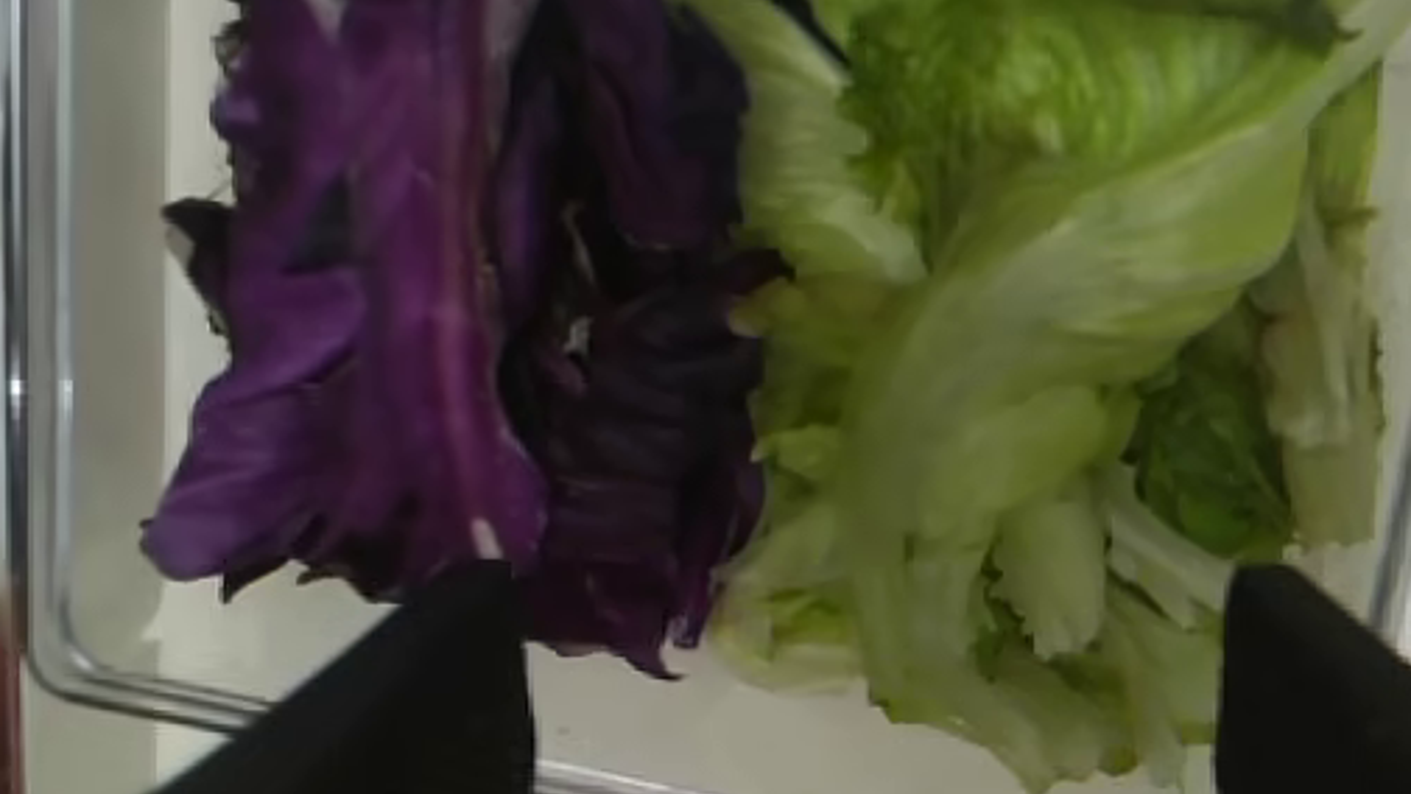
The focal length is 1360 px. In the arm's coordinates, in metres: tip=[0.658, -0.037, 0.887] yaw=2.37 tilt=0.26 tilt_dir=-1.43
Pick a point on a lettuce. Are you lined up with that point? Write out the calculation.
Lettuce: at (1051, 322)
Spot straight below the gripper: (970, 444)
Offset right in the image: about 0.010 m
Offset up in the image: about 0.017 m
Image right, in the arm's axes = (cos(yaw), sin(yaw)) = (cos(2.37), sin(2.37)) = (-0.717, 0.697)
Image up, in the arm's axes = (-sin(yaw), cos(yaw)) = (-0.697, -0.717)
Move = offset right * image right + offset up * image up = 0.010 * (-0.717, 0.697) + 0.017 * (-0.697, -0.717) = (-0.019, -0.005) m
Target = tip + move = (0.658, -0.037) + (-0.019, -0.005) = (0.639, -0.042) m
Distance to move = sqrt((-0.019)^2 + (-0.005)^2) = 0.01965 m
Lined up (within 0.02 m)? 0.01965 < 0.02, so yes
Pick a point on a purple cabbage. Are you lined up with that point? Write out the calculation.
Purple cabbage: at (426, 264)
Spot straight below the gripper: (970, 444)
Offset right in the image: about -0.080 m
Offset up in the image: about 0.019 m
Image right, in the arm's axes = (cos(yaw), sin(yaw)) = (cos(2.37), sin(2.37)) = (-0.717, 0.697)
Image up, in the arm's axes = (-sin(yaw), cos(yaw)) = (-0.697, -0.717)
Move = offset right * image right + offset up * image up = -0.080 * (-0.717, 0.697) + 0.019 * (-0.697, -0.717) = (0.044, -0.069) m
Target = tip + move = (0.658, -0.037) + (0.044, -0.069) = (0.702, -0.106) m
Distance to move = sqrt(0.044^2 + (-0.069)^2) = 0.082 m
Lined up (within 0.02 m)? 0.082 >= 0.02, so no
